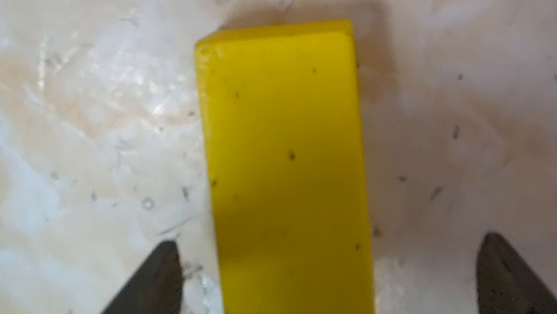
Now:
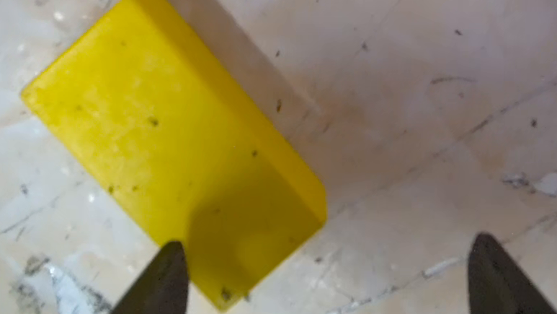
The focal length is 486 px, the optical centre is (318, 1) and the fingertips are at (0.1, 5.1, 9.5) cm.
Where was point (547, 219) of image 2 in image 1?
out of view
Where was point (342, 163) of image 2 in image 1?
[520, 202]
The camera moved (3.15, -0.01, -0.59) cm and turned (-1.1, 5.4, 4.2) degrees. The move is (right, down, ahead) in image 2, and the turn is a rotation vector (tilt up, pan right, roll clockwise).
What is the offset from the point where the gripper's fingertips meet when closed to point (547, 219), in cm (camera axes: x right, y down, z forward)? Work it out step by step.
Same point in image 1: out of view, so can't triangulate
Depth by eye ≈ 12.3 cm
Right of the camera ≈ 5.8 cm
Down from the camera ≈ 5.1 cm
From the fingertips = (right, down, depth) - fingertips = (5.8, 5.1, 12.3) - (0.1, 5.1, 9.5) = (5.7, 0.0, 2.8) cm
Is that point where the fingertips would close? no
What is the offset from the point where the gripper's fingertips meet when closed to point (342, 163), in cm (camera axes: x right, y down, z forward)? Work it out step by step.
Same point in image 1: (520, 202)
Lens distortion: small
Corrected for the turn = (520, 202) rotated by (1.1, -5.4, -4.2) degrees = (480, 171)
Disparity in x = 480 - 342 = 138 px
Pixels from centre = 480 - 318 = 162 px
Depth = (focal length · move right - pixels from centre · move ahead) / disparity = (486 · 3.15 - 162 · (-0.59)) / 138 = (1530.9 - (-95.58)) / 138 = 1626.48 / 138 = 11.8 cm
Right of the camera ≈ 0.6 cm
Down from the camera ≈ 3.7 cm
From the fingertips = (right, down, depth) - fingertips = (0.6, 3.7, 11.8) - (0.1, 5.1, 9.5) = (0.5, -1.4, 2.3) cm
Is that point where the fingertips would close? no
